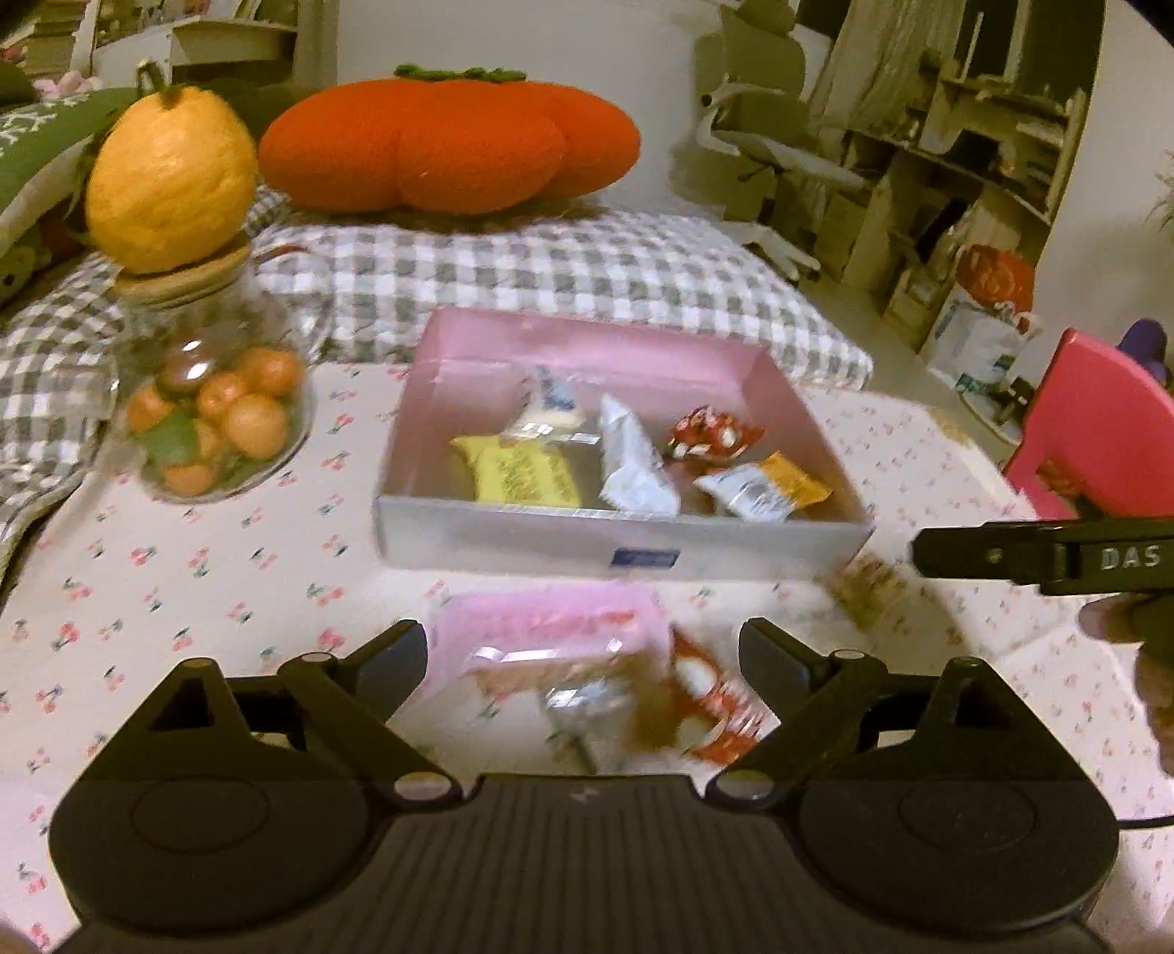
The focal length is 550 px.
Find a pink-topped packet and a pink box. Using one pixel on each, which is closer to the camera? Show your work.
Pink-topped packet: at (523, 641), depth ≈ 21.0 cm
Pink box: at (467, 379), depth ≈ 37.6 cm
Compare the depths: 21.0 < 37.6
Answer: pink-topped packet
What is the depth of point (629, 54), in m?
1.586
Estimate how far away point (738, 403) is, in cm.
41.5
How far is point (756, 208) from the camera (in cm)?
185.9
